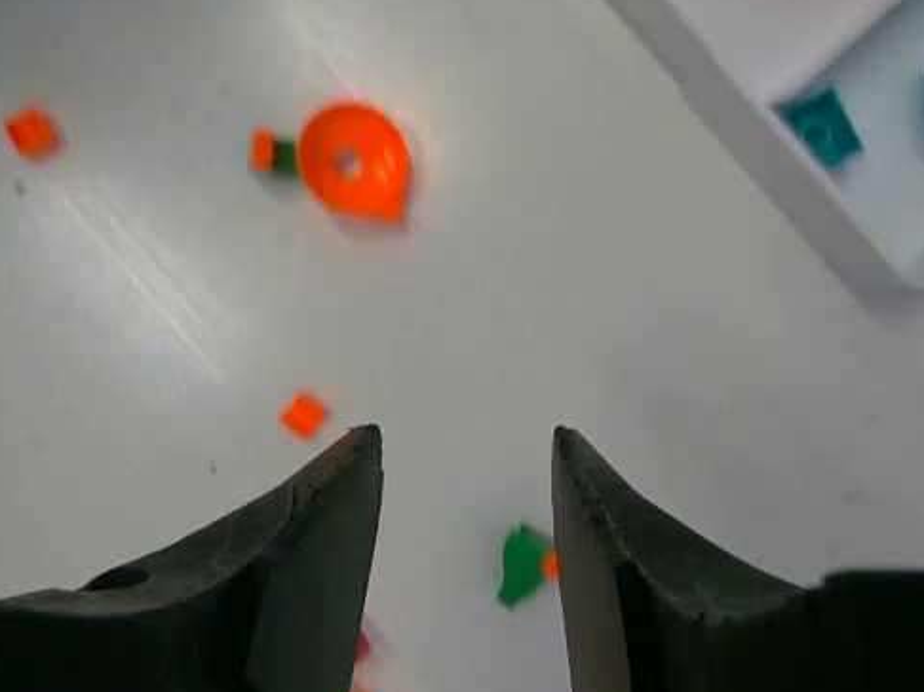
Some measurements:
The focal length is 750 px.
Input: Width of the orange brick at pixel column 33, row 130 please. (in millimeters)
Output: 19 mm.
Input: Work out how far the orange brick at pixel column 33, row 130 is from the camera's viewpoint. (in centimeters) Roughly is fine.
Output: 32 cm.
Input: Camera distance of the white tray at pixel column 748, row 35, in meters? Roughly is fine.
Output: 0.33 m.
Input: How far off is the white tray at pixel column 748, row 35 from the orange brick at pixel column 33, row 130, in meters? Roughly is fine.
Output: 0.32 m.
